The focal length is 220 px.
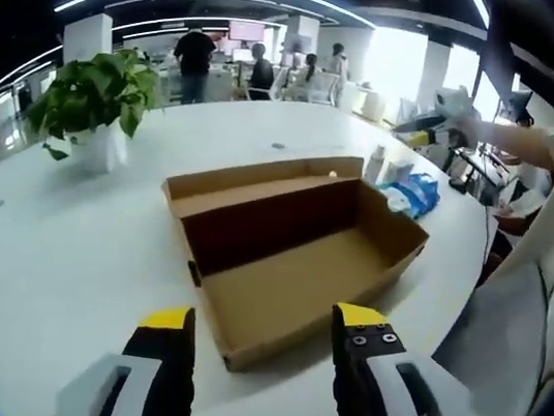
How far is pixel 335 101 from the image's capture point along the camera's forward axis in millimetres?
3081

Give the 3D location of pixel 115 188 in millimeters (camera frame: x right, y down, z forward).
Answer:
(-343, -42, 371)

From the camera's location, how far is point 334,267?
30.4 centimetres

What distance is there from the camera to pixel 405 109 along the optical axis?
8.341 feet

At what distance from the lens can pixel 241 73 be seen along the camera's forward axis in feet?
9.752

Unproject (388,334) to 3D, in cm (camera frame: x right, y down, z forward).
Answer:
(5.0, 5.6, 7.6)

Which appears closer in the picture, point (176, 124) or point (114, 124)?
point (114, 124)

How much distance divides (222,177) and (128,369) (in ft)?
1.190

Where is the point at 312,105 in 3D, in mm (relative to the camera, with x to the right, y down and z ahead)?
(217, -607, 1183)

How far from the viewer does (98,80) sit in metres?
0.239

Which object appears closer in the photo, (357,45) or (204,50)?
(204,50)

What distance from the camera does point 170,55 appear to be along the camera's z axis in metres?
4.352

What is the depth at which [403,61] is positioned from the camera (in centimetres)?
367.4

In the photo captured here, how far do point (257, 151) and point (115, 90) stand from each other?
1.288 feet

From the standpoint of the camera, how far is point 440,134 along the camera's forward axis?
1.085ft

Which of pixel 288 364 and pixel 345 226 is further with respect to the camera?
pixel 345 226

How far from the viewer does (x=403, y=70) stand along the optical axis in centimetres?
378.0

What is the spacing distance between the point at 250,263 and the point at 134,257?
0.565 ft

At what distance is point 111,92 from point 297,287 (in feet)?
1.627

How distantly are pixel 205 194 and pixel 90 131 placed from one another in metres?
0.302

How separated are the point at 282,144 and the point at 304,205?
0.371m

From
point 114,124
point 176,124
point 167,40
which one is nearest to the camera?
point 114,124

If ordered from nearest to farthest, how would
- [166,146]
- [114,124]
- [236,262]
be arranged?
[236,262] < [114,124] < [166,146]
